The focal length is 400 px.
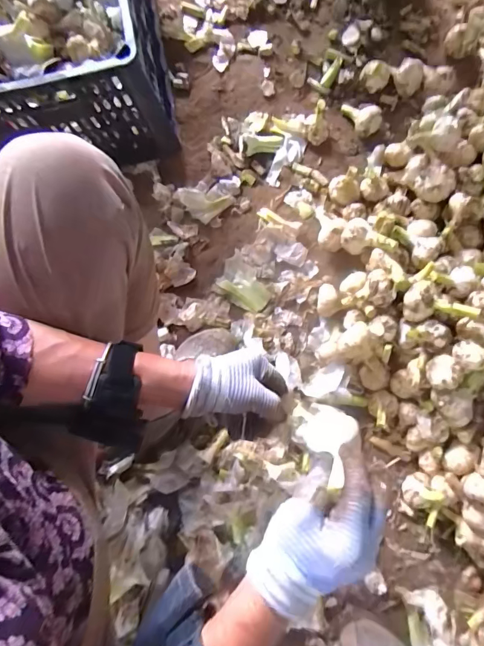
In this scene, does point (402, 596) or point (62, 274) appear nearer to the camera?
point (62, 274)

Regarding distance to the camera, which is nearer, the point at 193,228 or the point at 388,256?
the point at 388,256

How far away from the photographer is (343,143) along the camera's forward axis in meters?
0.75

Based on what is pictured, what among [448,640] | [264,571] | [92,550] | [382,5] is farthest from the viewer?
[382,5]

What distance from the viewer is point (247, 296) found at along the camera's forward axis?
0.71 metres

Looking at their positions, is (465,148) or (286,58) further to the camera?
(286,58)

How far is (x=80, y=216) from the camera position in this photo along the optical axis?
1.197 feet

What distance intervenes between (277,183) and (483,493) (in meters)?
0.61

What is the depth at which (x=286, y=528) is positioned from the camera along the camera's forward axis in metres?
0.29

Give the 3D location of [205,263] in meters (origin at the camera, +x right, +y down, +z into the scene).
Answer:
(-0.063, -0.113, 0.745)

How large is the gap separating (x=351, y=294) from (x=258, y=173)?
31.2 cm

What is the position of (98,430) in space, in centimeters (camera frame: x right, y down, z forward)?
(-12.9, 9.8, 38.4)

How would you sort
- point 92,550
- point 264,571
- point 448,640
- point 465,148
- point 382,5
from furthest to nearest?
point 382,5
point 465,148
point 448,640
point 92,550
point 264,571

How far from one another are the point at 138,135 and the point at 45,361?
0.52m

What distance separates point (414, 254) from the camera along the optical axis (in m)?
0.61

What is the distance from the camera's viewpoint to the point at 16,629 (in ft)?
0.71

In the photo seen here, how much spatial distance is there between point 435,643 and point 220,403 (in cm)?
52.6

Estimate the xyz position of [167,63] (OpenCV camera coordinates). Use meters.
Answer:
(-0.147, -0.530, 0.815)

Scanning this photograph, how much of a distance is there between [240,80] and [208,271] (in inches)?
15.51

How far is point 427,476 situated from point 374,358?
20.5 cm

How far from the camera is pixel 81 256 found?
0.38 m

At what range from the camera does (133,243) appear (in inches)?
15.74

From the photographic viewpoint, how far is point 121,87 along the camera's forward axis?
0.60 metres
